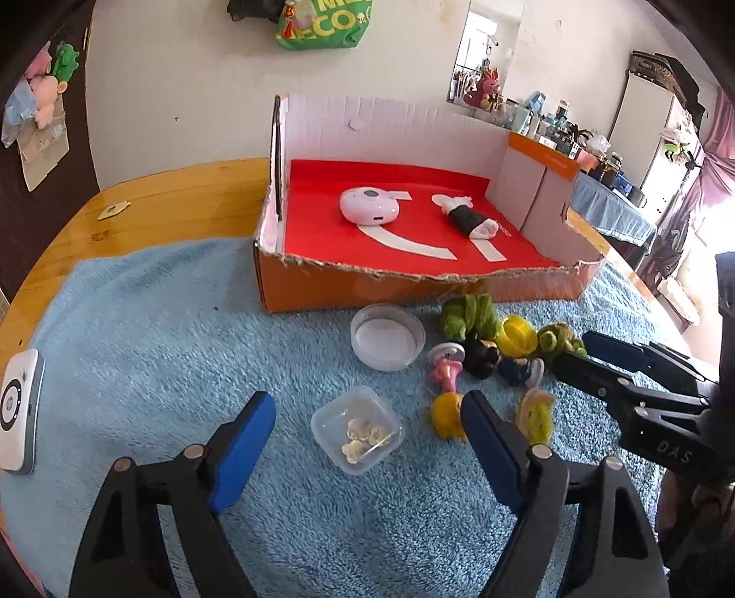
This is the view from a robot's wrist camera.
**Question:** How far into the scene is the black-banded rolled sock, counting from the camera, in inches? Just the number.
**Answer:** 10.0

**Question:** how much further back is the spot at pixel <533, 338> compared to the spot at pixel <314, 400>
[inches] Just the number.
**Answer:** 1.2

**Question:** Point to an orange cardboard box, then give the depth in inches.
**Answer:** <320, 284>, 5.6 inches

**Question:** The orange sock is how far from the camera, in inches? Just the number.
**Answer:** Not in the image

